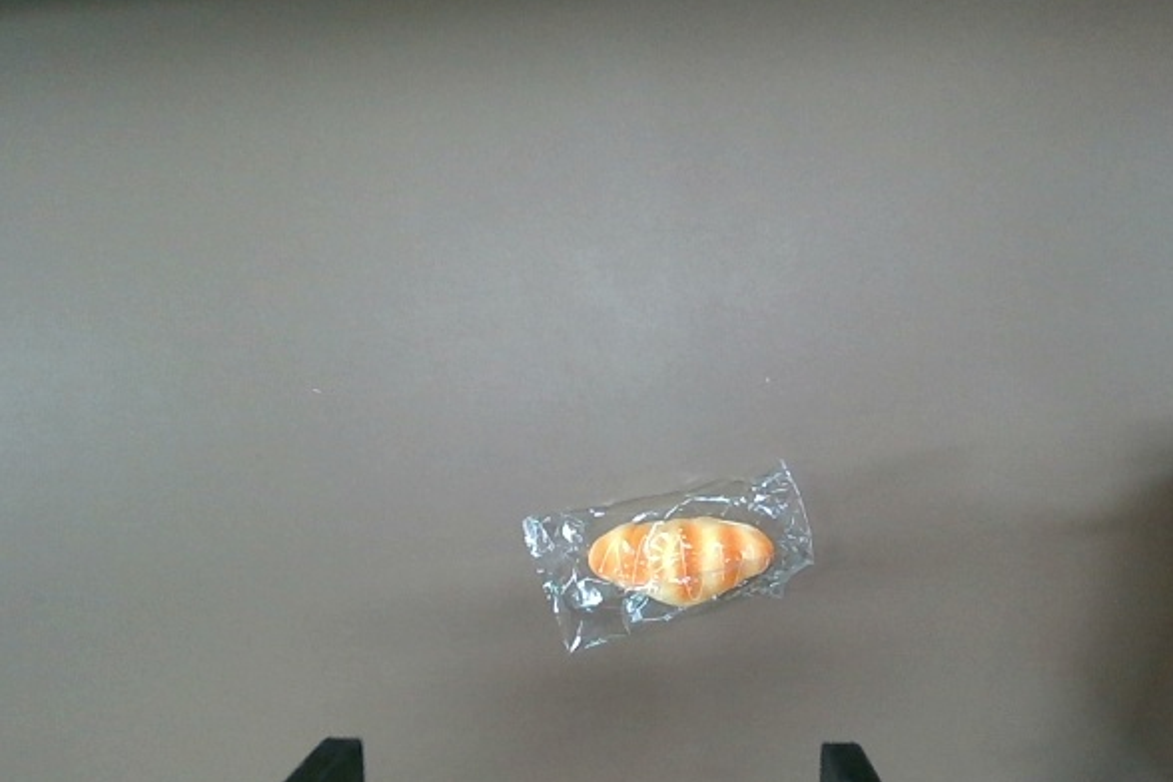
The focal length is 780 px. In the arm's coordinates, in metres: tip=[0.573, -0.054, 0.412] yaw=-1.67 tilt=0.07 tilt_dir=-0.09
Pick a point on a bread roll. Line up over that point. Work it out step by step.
Bread roll: at (681, 557)
Going straight down, the gripper lands at: (624, 484)
Offset right in the image ~ 0.040 m
Offset up in the image ~ -0.050 m
Image right, in the arm's axes = (cos(yaw), sin(yaw)) = (cos(-1.67), sin(-1.67)) = (-0.099, -0.995)
Image up, in the arm's axes = (-sin(yaw), cos(yaw)) = (0.995, -0.099)
Move = offset right * image right + offset up * image up = 0.040 * (-0.099, -0.995) + (-0.050) * (0.995, -0.099) = (-0.054, -0.035) m
Target = tip + move = (0.573, -0.054) + (-0.054, -0.035) = (0.519, -0.089) m
Length of the move = sqrt((-0.054)**2 + (-0.035)**2) = 0.064 m
Lined up before the move (within 0.02 m)? 0.064 >= 0.02, so no
